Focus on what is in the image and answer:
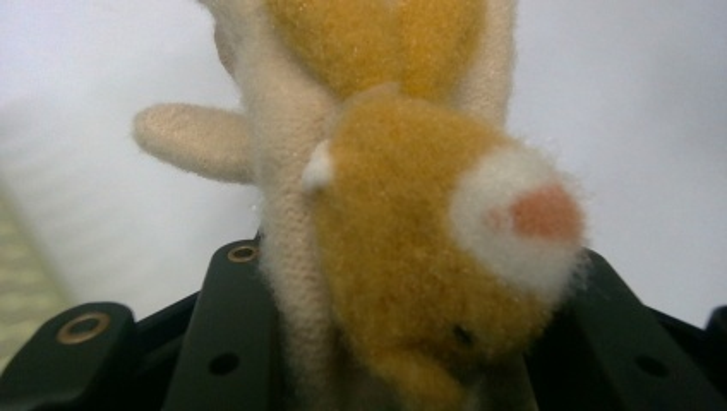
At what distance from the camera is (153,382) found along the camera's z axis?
0.07 metres

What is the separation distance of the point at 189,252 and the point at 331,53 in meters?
0.17

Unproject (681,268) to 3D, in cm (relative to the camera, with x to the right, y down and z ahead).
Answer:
(17.7, 3.5, 20.3)

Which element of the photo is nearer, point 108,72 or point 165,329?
point 165,329

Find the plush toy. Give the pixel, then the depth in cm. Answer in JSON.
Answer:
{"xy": [412, 257], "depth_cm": 6.1}

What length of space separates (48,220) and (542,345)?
24.6 centimetres

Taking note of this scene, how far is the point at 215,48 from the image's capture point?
0.23m

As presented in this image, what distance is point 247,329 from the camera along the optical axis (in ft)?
0.20

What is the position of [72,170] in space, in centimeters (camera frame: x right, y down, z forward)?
(-16.5, -2.0, 21.0)

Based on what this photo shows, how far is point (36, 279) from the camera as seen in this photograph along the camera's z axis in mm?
192

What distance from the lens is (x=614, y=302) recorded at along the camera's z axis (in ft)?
0.21

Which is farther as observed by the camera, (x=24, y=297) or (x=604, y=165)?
(x=604, y=165)

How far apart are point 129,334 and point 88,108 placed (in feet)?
0.71

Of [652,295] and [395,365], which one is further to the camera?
[652,295]

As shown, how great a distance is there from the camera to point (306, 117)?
71mm

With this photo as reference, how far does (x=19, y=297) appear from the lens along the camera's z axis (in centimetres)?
18.7

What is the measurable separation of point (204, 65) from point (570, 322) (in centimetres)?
23.6

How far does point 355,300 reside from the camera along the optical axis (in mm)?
65
